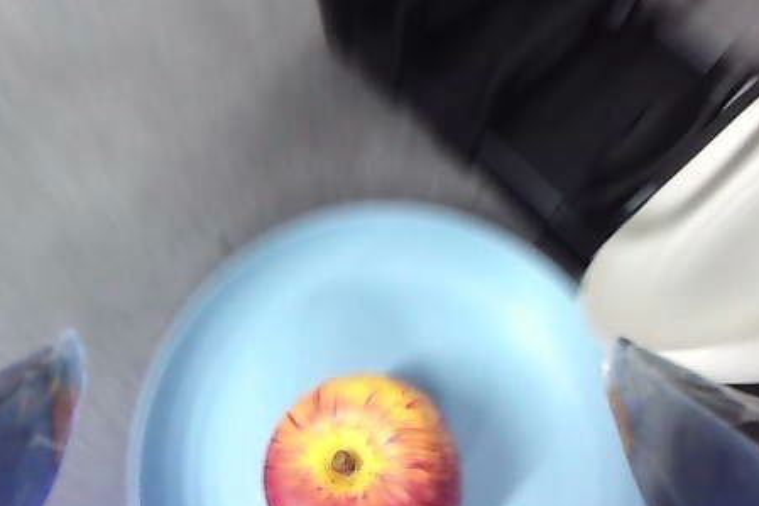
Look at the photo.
fingertips—the blue plate located at (234, 366) distance in millimetres?
Around 202 mm, I'd say.
fingertips—the apple located at (359, 469) distance in millimetres?
Around 128 mm, I'd say.
